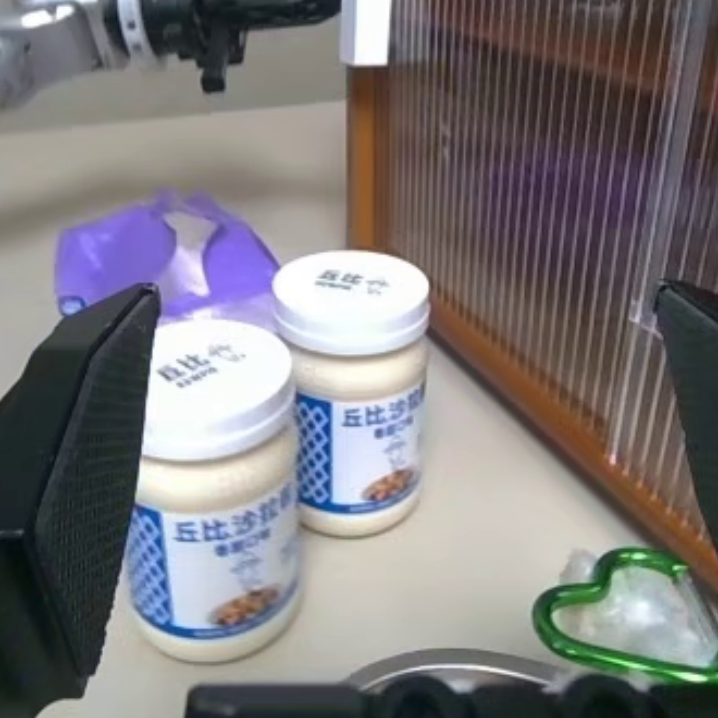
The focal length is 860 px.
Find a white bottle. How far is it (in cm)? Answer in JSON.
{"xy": [347, 307], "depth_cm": 27.5}
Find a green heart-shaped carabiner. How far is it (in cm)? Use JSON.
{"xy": [547, 627], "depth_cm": 16.9}
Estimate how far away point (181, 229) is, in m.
0.38
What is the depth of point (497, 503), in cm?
31.8
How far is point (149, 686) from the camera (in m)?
0.25
